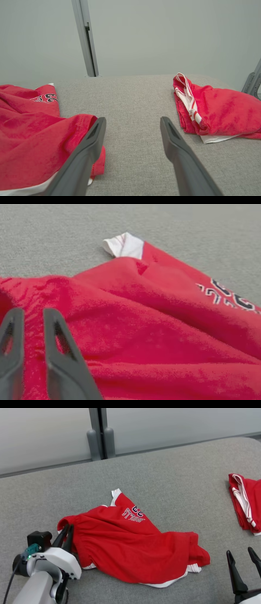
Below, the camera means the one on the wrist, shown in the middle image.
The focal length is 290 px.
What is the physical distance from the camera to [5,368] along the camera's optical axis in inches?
2.72

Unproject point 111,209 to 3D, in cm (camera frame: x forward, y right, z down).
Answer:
(33.7, -2.0, -10.4)

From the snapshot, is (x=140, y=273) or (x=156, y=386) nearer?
(x=156, y=386)

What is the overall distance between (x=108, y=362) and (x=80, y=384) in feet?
0.216

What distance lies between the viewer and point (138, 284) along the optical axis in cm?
15.0

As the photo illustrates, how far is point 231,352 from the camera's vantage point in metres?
0.163

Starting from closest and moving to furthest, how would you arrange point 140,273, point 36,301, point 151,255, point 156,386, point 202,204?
point 36,301 < point 156,386 < point 140,273 < point 151,255 < point 202,204

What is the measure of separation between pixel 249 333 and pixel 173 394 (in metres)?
0.056

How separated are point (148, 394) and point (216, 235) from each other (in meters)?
0.262

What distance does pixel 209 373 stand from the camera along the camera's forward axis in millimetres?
147

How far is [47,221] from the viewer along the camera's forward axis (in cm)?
27.1

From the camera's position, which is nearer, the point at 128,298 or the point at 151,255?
the point at 128,298

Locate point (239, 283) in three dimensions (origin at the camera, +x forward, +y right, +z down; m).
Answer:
(0.291, 0.090, -0.017)

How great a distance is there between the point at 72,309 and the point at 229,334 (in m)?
0.084

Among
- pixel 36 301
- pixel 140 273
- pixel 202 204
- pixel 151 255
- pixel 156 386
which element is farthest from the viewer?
pixel 202 204

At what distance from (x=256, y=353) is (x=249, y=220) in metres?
0.312

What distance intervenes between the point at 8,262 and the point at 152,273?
0.105m

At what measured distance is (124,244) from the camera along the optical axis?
246 millimetres

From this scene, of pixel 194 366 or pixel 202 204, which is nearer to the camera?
pixel 194 366

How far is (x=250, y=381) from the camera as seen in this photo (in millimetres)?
154

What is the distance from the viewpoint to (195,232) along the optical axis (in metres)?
0.346

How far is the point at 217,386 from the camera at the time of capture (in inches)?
5.79

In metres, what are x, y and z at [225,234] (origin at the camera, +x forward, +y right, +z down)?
(0.369, 0.103, -0.076)
